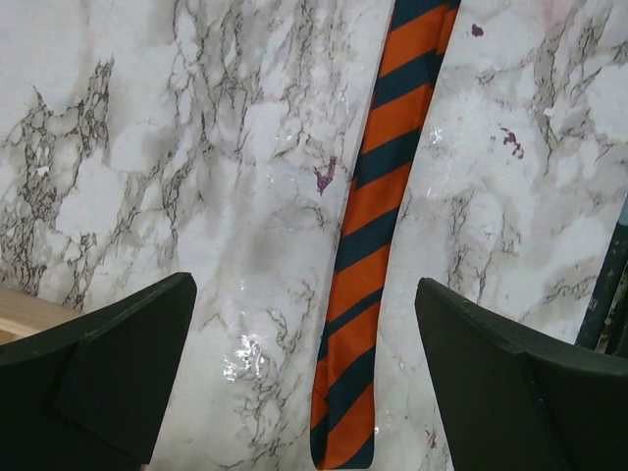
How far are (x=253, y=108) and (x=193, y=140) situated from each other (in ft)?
0.156

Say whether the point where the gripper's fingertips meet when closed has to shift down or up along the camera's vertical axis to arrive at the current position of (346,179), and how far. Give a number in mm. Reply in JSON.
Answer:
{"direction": "up", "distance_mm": 61}

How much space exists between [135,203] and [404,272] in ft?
0.640

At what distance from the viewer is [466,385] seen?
98 mm

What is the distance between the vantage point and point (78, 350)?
3.14 inches

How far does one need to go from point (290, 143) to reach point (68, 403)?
8.62 inches

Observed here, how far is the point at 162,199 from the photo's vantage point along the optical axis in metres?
0.268

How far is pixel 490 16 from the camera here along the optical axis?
0.268m

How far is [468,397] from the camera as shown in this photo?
0.097 m

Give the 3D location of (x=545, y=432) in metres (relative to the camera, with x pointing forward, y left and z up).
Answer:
(0.065, -0.039, -0.033)

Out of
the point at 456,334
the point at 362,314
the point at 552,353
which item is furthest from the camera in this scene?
the point at 362,314

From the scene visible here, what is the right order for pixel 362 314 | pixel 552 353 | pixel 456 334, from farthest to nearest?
pixel 362 314
pixel 456 334
pixel 552 353

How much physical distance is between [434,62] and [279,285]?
7.45 inches

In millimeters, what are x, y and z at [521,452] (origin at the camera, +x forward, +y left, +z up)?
(74, -40, -41)

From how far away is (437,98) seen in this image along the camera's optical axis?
269 mm

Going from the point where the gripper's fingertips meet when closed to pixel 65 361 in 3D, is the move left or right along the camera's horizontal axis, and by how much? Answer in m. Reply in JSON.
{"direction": "left", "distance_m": 0.043}

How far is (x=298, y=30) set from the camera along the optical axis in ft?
0.875

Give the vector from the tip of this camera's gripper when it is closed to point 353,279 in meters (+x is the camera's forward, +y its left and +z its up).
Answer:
(0.117, -0.032, -0.008)

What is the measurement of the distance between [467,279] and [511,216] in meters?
0.054

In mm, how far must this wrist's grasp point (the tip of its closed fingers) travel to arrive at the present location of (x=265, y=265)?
125

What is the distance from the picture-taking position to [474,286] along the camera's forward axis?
27.2 cm

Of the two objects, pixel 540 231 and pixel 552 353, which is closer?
pixel 552 353

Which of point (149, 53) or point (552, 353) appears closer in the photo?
point (552, 353)

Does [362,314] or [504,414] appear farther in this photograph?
[362,314]

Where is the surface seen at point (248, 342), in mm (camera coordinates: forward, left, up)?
(271, 48, -73)

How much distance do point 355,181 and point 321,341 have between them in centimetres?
11.4

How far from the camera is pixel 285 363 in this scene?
272 millimetres
